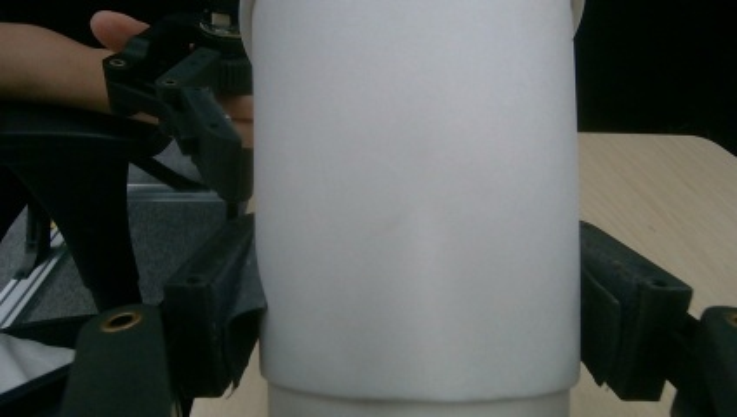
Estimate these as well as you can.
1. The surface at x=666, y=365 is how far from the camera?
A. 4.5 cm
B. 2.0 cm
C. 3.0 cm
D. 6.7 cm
D. 6.7 cm
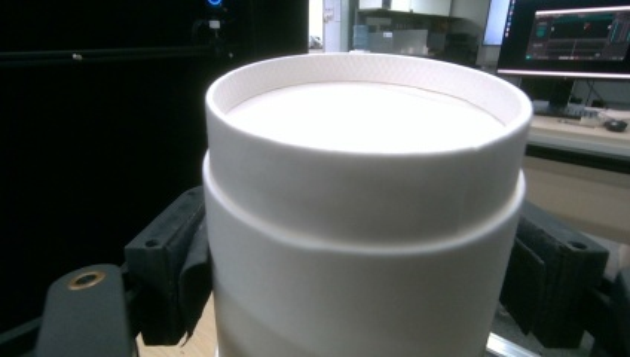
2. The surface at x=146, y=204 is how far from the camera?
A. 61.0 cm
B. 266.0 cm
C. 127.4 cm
C. 127.4 cm
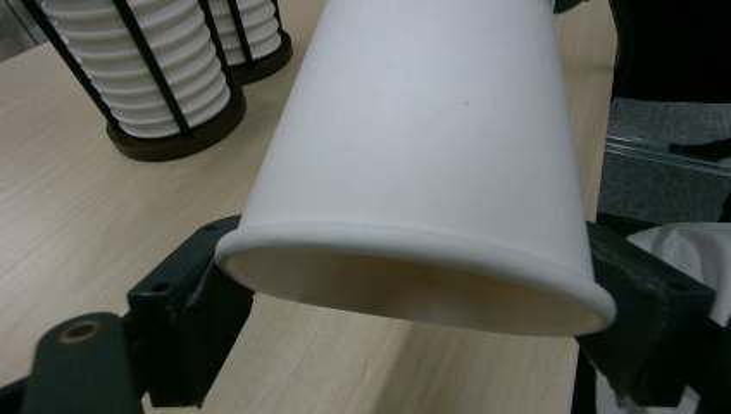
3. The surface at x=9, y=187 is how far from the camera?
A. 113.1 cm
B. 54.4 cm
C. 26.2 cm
C. 26.2 cm
